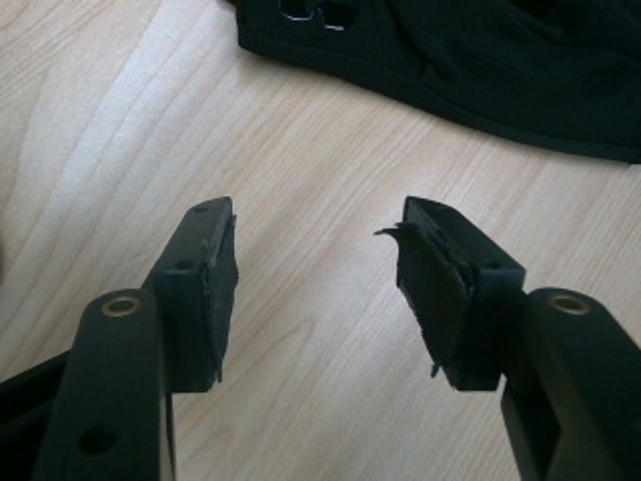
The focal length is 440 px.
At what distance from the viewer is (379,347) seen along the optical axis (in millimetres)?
162

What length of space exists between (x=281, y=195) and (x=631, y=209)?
152 millimetres

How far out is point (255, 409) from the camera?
0.490 ft

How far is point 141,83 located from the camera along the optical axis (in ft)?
0.52

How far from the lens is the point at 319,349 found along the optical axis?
0.16 m

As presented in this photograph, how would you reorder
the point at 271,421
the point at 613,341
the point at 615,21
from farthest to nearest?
1. the point at 615,21
2. the point at 271,421
3. the point at 613,341

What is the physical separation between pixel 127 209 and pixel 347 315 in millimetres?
89

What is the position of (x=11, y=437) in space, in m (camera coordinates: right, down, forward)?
(-0.045, 0.029, 0.059)

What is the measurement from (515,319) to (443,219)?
27mm

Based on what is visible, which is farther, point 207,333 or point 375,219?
point 375,219

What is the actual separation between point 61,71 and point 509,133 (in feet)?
0.58

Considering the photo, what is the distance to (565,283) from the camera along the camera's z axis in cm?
18.4

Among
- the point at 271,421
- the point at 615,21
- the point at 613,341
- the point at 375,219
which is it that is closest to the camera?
the point at 613,341

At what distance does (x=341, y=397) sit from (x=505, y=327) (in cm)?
9.0

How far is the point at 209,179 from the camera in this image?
158 millimetres

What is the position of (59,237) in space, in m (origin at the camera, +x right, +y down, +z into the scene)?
(-0.091, -0.001, 0.144)

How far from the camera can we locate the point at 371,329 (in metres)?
0.16

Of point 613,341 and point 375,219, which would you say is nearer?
point 613,341

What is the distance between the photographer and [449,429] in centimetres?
16.3

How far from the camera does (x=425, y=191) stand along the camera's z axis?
0.581ft

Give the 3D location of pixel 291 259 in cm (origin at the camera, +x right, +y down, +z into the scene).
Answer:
(-1.1, 0.7, 16.0)

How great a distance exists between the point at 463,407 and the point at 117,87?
0.18m

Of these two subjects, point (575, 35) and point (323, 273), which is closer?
point (323, 273)
